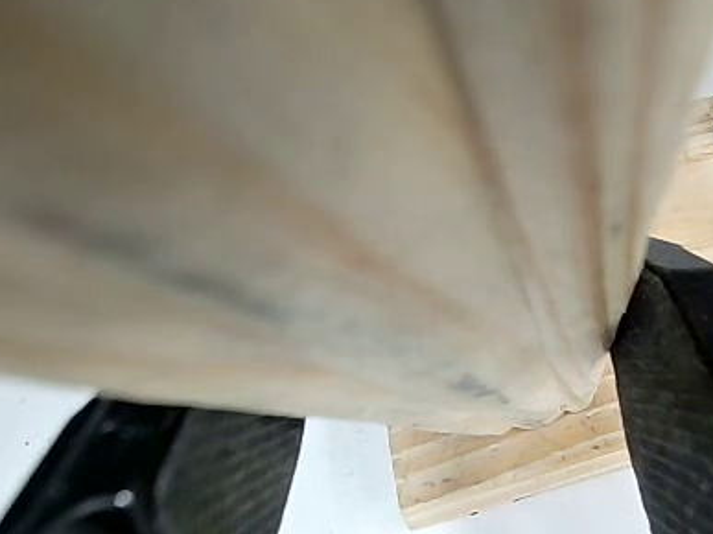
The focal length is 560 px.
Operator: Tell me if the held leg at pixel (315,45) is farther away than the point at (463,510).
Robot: No
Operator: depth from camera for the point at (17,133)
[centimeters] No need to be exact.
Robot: 5 cm
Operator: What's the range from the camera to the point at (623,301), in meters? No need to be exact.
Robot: 0.07 m
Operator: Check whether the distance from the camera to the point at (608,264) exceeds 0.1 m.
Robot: No
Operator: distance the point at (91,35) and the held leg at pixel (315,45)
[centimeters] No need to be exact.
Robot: 2 cm
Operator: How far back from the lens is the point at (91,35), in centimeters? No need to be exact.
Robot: 5 cm
